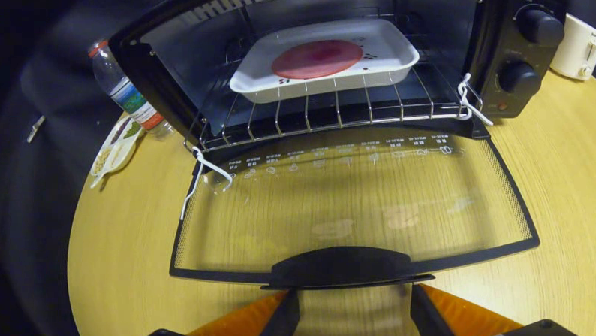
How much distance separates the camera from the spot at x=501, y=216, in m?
Approximately 0.135 m.
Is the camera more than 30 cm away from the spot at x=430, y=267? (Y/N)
N
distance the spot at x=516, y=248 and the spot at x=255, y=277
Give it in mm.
Just about 198 mm.
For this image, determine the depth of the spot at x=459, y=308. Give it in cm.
Close to 8.0 cm.
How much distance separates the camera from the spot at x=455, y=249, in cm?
Roughly 13.4 cm from the viewpoint.
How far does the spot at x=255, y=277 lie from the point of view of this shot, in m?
Its depth is about 0.158 m.
